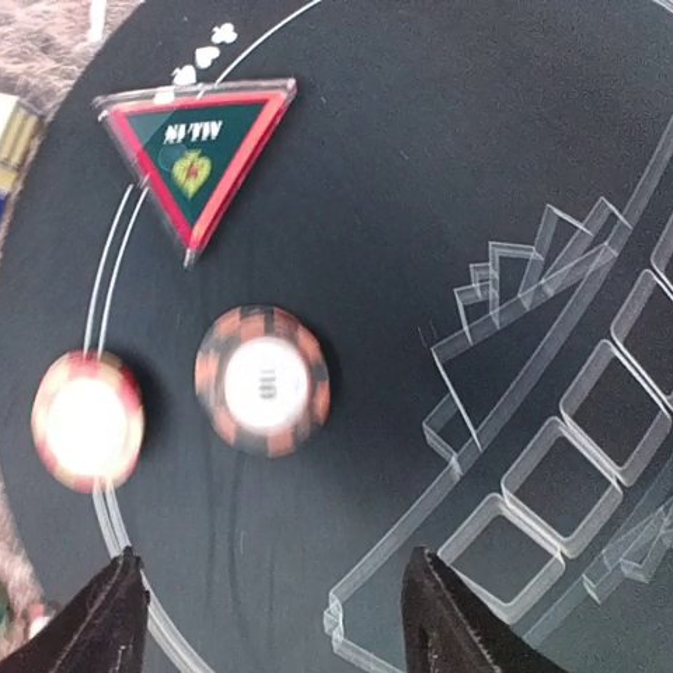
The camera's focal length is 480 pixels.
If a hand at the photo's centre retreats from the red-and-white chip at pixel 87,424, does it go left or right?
right
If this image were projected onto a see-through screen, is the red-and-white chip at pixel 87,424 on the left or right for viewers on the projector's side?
left
